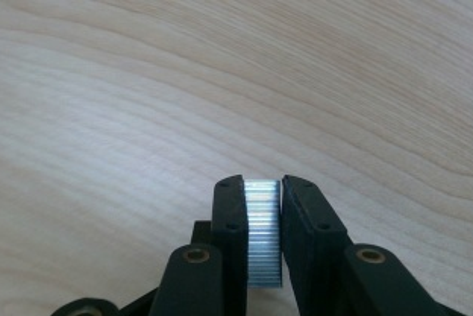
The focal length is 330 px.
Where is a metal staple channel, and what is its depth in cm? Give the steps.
Location: (259, 189)
Opposite edges: (262, 179), (264, 286)
Size in the image = sqrt((264 - 262)^2 + (286 - 179)^2) = 107 px
True size ≈ 3.3 cm
Depth = focal length * true size / size in the image = 330 * 3.3 / 107 = 10.2 cm
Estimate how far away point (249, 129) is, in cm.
13.7
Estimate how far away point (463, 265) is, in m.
0.123
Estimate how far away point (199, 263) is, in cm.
6.7
